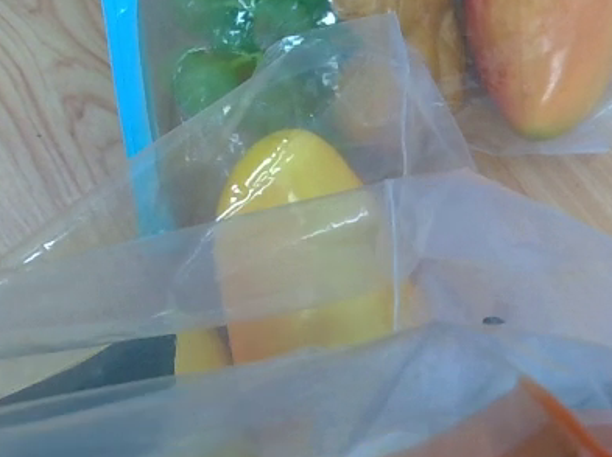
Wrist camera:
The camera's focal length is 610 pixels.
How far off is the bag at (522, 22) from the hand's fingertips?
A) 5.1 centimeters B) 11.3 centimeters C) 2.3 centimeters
B
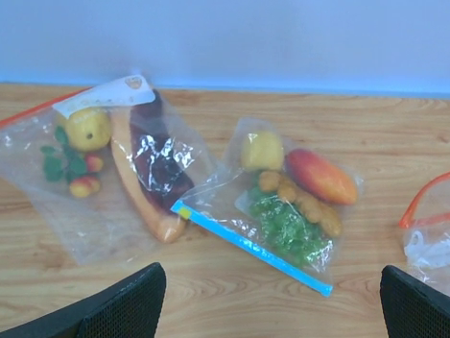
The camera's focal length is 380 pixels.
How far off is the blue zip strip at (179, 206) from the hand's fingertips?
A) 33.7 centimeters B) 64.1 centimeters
A
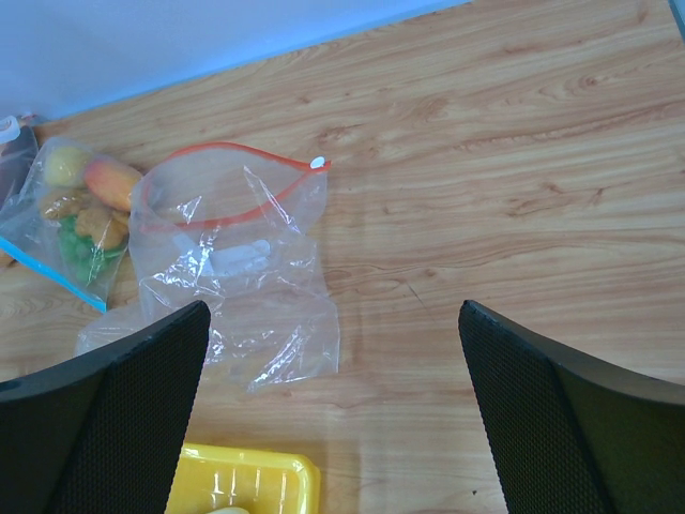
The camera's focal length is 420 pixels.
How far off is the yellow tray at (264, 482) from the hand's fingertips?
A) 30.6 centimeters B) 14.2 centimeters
A
